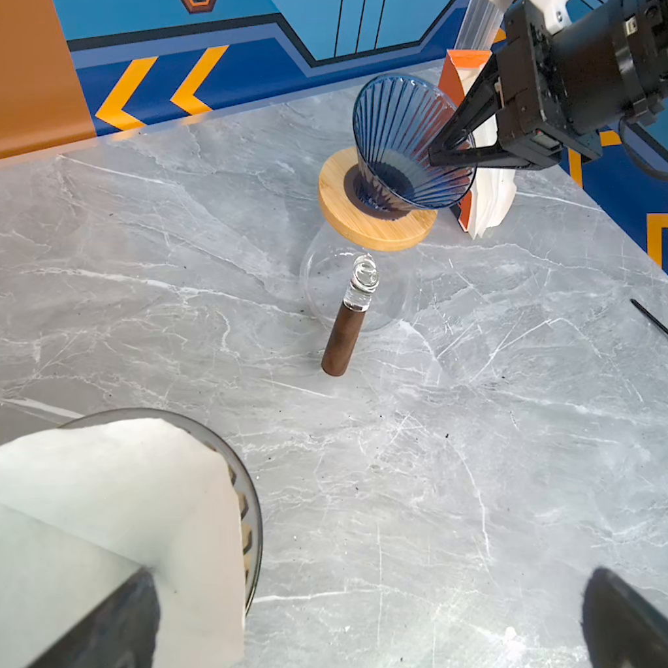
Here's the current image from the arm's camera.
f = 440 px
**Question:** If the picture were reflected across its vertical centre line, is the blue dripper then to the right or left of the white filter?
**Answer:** Left.

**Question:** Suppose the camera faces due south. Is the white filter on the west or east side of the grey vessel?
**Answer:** East.

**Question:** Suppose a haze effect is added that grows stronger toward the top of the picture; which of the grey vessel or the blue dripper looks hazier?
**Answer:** The blue dripper.

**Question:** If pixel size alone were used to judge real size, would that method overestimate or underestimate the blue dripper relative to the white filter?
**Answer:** Underestimate.

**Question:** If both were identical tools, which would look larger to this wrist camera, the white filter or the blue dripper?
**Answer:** The white filter.

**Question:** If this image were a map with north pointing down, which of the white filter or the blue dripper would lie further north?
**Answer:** The white filter.

